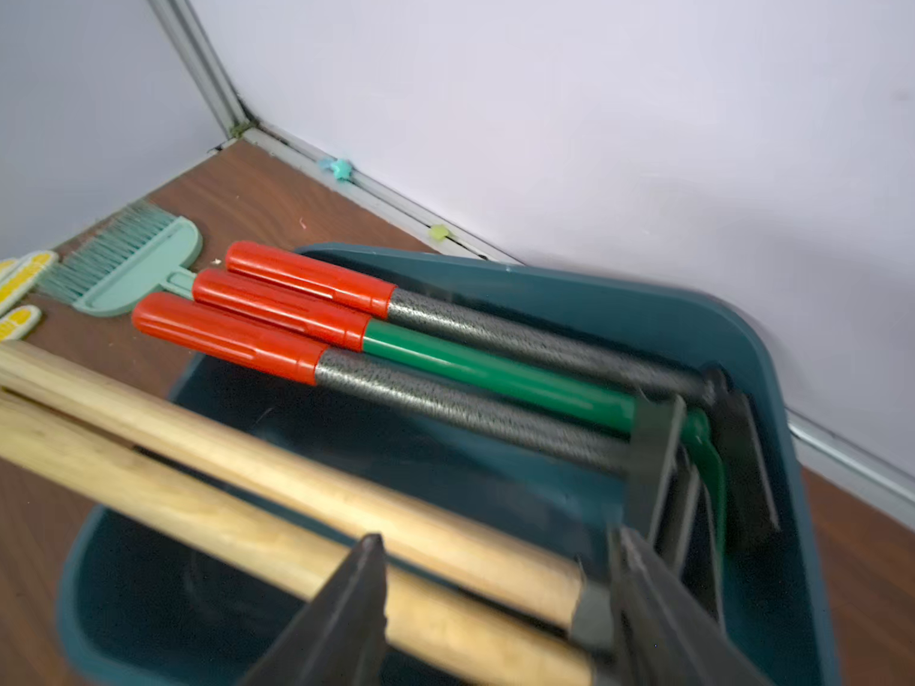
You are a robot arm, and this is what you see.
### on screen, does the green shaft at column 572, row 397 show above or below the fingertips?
above

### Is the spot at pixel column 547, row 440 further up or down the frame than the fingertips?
up

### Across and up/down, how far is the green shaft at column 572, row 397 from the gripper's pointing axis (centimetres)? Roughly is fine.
right: 5 cm / down: 6 cm

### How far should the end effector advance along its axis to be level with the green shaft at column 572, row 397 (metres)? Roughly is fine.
0.14 m

